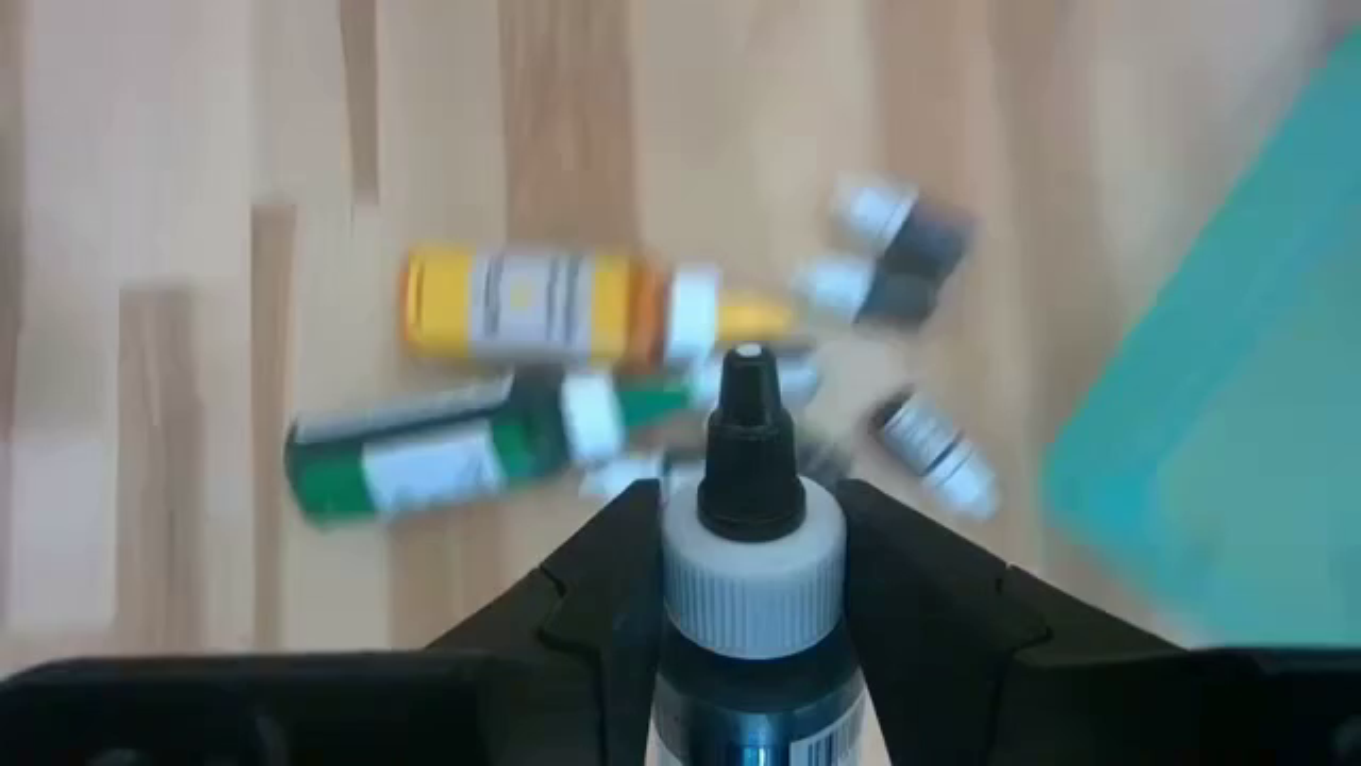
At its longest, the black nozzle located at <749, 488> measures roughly 2.5 cm.
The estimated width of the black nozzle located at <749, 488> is 1.1 cm.
